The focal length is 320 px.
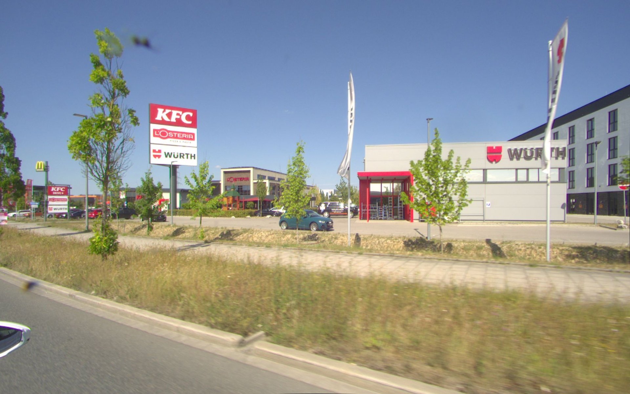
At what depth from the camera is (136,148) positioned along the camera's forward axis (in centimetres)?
857

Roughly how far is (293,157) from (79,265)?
34.4 feet

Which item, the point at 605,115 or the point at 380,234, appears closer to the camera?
the point at 380,234

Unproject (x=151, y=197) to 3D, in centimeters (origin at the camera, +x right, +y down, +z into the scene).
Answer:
(-1260, -43, 2477)

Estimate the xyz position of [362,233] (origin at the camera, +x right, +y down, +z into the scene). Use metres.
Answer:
(2.75, 1.75, 19.03)

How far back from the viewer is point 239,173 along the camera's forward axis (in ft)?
230

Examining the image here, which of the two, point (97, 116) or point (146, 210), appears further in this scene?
point (146, 210)

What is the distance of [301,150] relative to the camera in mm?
15917

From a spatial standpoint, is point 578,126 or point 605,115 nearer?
point 605,115

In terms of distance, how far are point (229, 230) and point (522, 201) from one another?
2423cm

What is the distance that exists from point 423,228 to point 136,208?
20.9 meters

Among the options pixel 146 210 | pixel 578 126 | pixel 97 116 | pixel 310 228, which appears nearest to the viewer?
pixel 97 116

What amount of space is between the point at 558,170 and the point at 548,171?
21.4 metres

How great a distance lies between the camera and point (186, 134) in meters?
61.0

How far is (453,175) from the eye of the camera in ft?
40.1

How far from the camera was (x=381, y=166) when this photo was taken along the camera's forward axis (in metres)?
29.1

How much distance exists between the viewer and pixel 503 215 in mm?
27406

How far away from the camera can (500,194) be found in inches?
1080

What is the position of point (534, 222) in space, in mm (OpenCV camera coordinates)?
(18389, 1551, 27082)

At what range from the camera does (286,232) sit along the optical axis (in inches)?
828

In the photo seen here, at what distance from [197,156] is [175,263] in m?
59.5

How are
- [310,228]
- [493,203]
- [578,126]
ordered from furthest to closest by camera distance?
[578,126], [493,203], [310,228]

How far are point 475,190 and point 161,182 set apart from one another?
2591cm
